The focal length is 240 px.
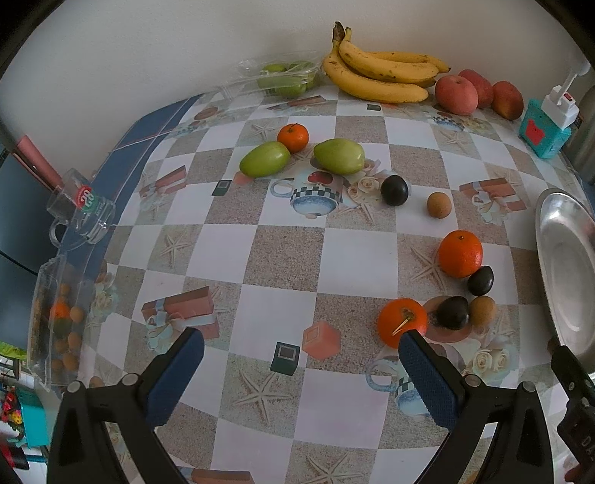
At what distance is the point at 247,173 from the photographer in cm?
24.9

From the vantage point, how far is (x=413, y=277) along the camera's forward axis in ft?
0.592

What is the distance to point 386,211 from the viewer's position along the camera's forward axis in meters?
0.216

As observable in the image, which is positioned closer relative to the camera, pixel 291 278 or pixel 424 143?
pixel 291 278

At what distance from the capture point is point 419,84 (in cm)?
27.8

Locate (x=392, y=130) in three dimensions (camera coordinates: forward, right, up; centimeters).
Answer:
(26.6, 12.3, 14.8)

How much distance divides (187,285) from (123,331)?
0.359 ft

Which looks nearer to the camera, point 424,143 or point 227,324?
point 227,324

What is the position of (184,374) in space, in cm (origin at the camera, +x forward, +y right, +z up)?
(7.8, -4.8, -5.4)

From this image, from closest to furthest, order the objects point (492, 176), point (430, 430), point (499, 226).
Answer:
point (430, 430)
point (499, 226)
point (492, 176)

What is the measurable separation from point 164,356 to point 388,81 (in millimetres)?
408

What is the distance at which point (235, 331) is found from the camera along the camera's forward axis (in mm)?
186

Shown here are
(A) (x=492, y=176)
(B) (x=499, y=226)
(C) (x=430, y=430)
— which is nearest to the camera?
(C) (x=430, y=430)

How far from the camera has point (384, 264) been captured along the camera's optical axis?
19.1 cm

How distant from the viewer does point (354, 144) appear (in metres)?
0.222

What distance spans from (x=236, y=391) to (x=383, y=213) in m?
0.208

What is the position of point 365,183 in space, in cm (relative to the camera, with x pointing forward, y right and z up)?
(23.6, 7.1, 6.3)

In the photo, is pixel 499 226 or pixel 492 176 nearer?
pixel 499 226

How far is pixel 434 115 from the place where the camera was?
276 millimetres

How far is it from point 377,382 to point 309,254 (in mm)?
123

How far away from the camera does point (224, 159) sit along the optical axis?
29.5 cm

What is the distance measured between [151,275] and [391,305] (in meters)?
0.248

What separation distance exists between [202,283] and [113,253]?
0.607 ft
